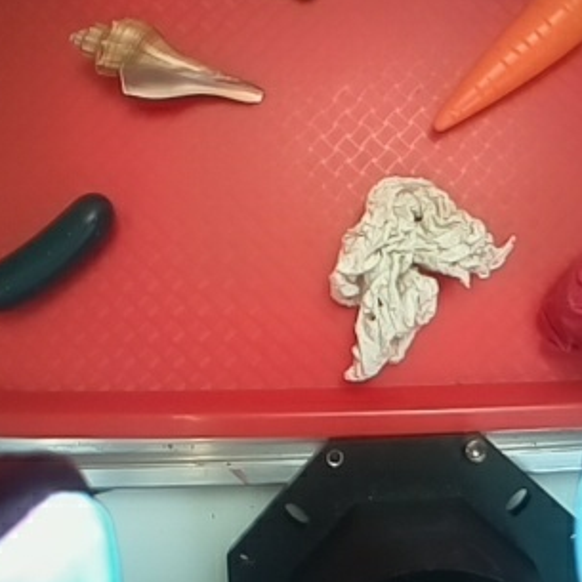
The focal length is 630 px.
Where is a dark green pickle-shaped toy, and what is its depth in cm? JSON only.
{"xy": [42, 254], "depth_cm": 26.7}
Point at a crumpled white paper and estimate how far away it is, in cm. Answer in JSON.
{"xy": [409, 266], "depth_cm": 26.4}
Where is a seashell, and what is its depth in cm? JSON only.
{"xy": [159, 65], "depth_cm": 27.3}
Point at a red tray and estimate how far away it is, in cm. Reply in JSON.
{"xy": [346, 403], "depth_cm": 26.8}
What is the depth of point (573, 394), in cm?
27.4
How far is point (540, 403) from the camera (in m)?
0.267
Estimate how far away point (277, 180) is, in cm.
28.8
